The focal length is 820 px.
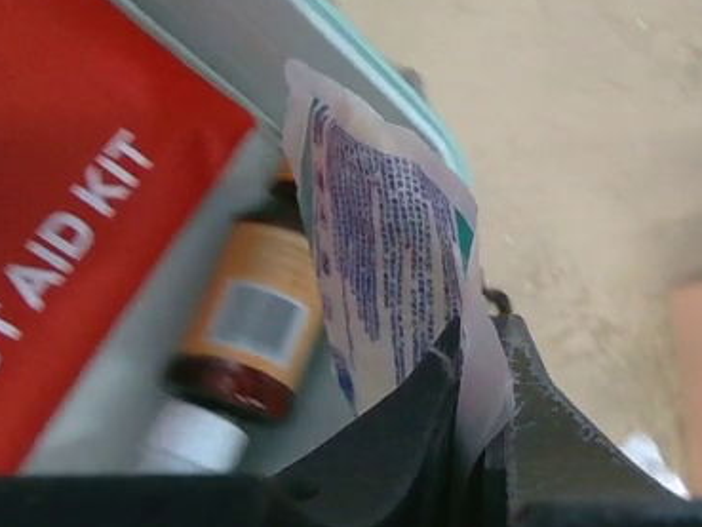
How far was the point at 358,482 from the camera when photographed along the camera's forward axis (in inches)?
3.23

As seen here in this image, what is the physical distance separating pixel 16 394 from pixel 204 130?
10.5 cm

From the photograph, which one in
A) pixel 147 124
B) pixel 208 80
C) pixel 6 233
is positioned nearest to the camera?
pixel 6 233

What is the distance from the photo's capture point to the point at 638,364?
49.1 centimetres

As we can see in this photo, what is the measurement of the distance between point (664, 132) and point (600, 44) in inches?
3.31

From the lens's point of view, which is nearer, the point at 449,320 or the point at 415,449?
the point at 415,449

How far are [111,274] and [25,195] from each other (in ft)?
0.116

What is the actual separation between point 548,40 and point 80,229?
295 millimetres

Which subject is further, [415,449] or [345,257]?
[345,257]

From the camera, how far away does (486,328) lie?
0.422 feet

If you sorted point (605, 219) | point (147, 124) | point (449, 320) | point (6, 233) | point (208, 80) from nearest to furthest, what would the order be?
point (449, 320) → point (6, 233) → point (147, 124) → point (208, 80) → point (605, 219)

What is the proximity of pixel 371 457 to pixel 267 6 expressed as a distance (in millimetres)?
213

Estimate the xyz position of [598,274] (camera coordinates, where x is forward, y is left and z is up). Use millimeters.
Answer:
(473, -147, -8)

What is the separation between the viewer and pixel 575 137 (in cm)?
47.1

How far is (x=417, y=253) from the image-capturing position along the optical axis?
14.5 cm

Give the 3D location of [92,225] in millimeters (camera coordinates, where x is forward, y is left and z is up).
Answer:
(282, 79, 13)

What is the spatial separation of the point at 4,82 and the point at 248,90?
0.274ft

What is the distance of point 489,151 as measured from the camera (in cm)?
42.8

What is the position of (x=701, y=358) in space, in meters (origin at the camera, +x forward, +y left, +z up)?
(0.500, -0.224, -0.063)

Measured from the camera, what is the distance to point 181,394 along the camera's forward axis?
0.948 feet

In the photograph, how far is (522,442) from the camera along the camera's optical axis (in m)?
0.091

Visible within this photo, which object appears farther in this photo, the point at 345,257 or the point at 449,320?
the point at 345,257

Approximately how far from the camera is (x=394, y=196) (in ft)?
0.482
